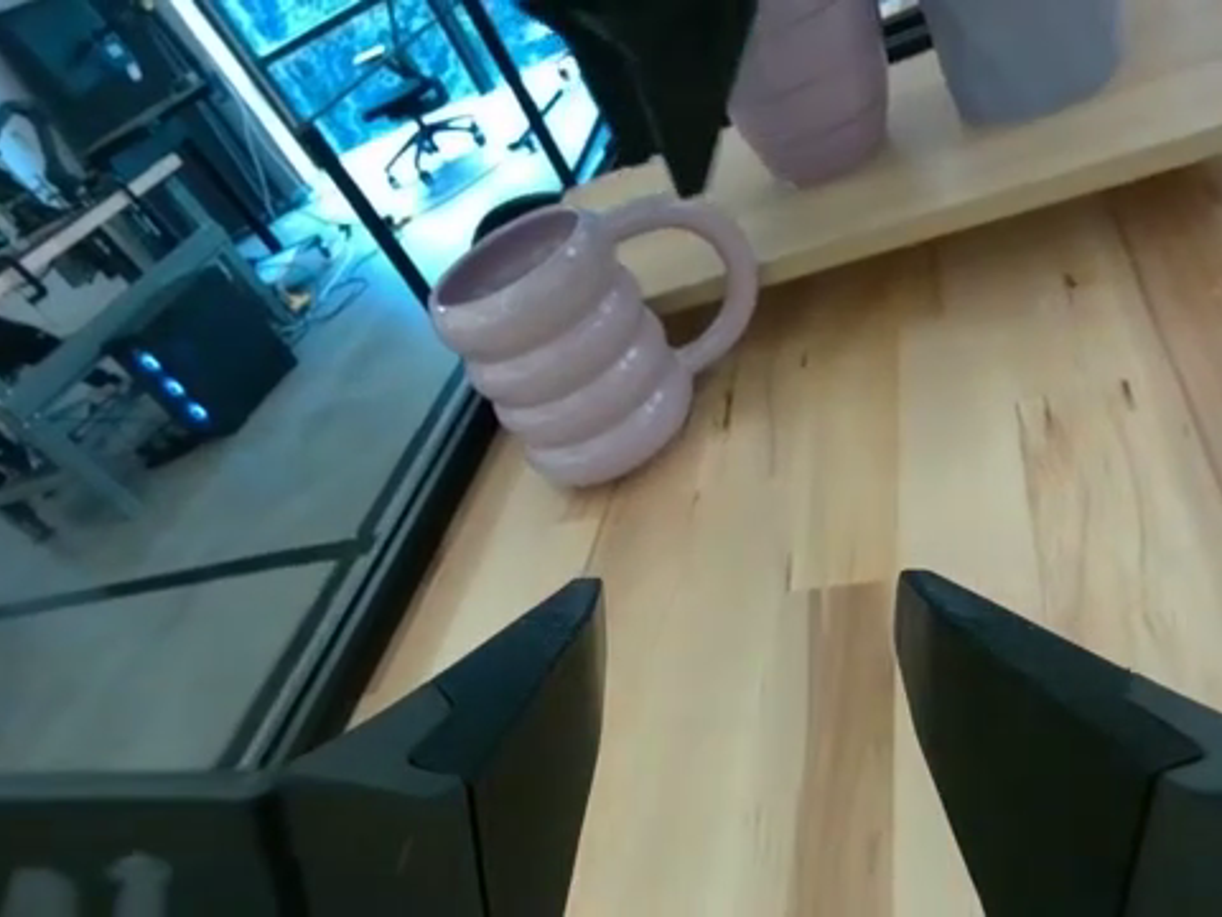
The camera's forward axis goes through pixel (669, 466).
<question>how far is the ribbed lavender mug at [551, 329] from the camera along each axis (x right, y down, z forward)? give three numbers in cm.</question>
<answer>[-4.8, -5.5, 32.9]</answer>
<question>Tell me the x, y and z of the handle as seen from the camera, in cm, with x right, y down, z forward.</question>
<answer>[-1.0, -10.7, 35.1]</answer>
